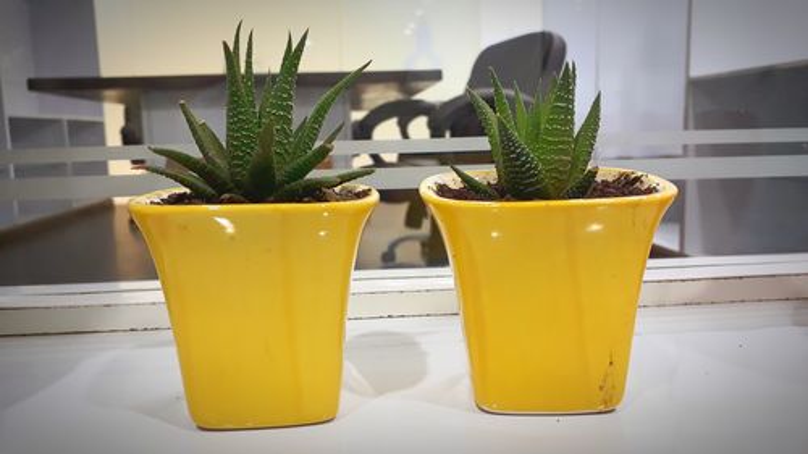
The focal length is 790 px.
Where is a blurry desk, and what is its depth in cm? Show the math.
Location: (212, 99)
Endpoints: (31, 89), (438, 79)
Span in the image = sqrt((438 - 31)**2 + (89 - 79)**2) = 407 px
Real span ~ 135.9 cm
Depth = focal length * real span / span in the image = 790 * 135.9 / 407 = 263.8 cm
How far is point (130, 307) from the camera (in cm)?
174.8
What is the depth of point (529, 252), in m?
1.230
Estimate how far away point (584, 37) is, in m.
2.705
